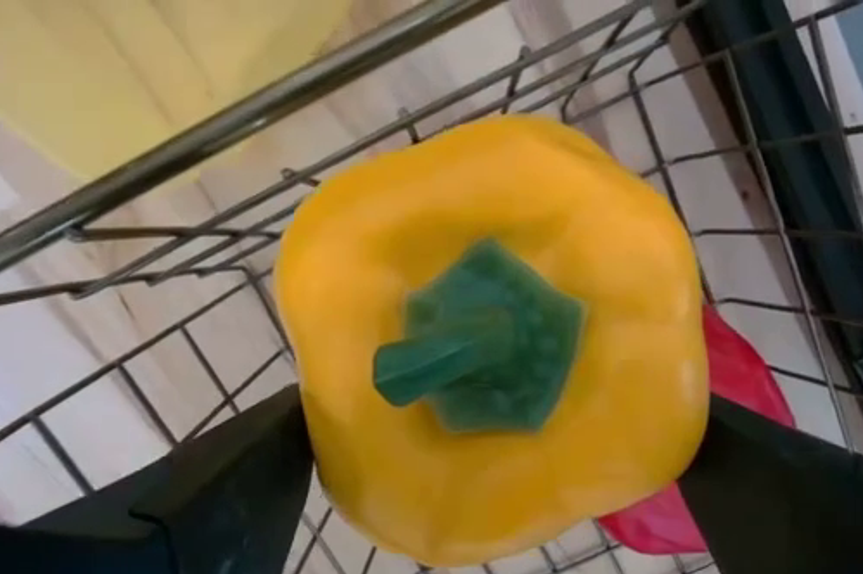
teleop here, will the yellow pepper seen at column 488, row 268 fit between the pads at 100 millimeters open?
Yes.
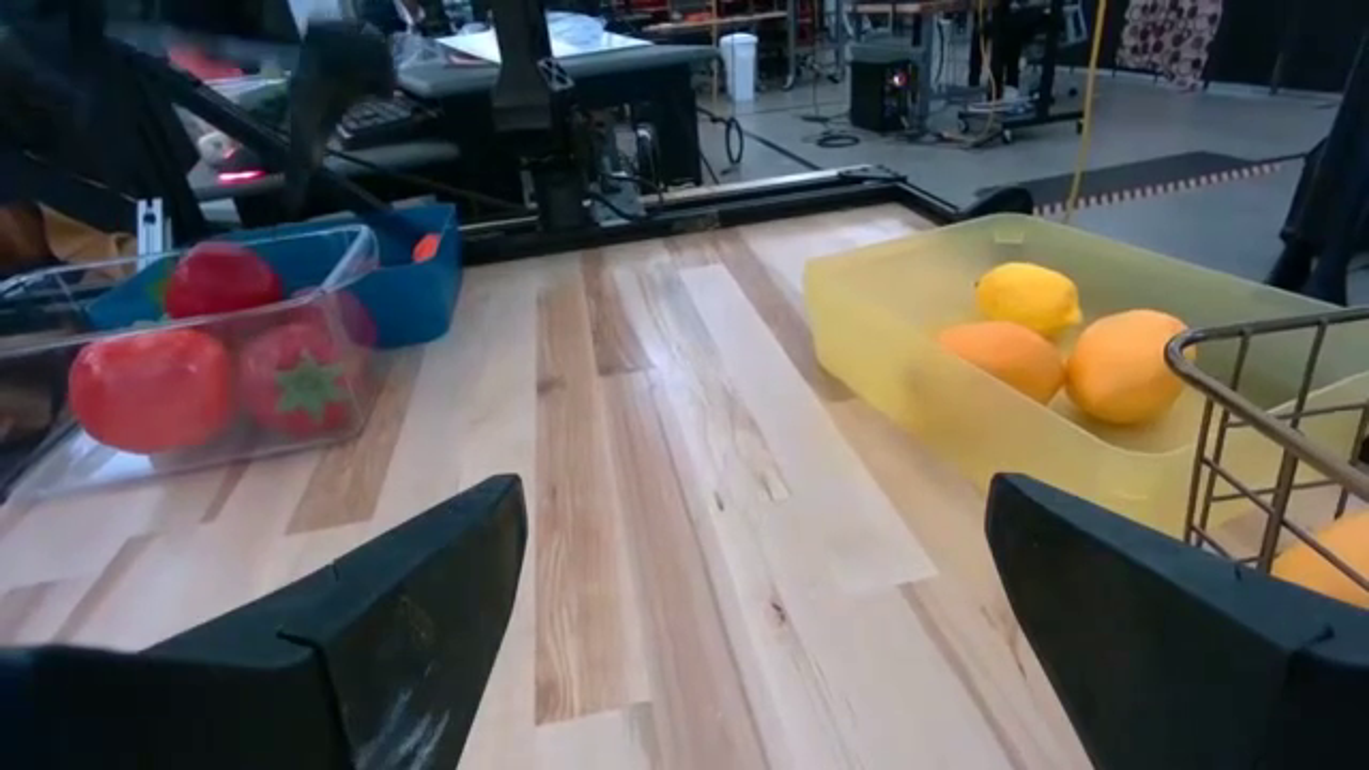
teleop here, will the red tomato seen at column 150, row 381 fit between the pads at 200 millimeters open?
Yes.
